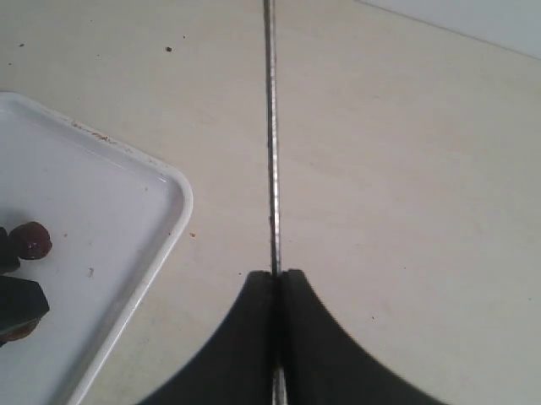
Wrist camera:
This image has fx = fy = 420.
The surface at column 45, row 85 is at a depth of 33.7cm.
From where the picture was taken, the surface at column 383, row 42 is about 34.6cm away.
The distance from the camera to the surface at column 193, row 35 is 35.3cm.
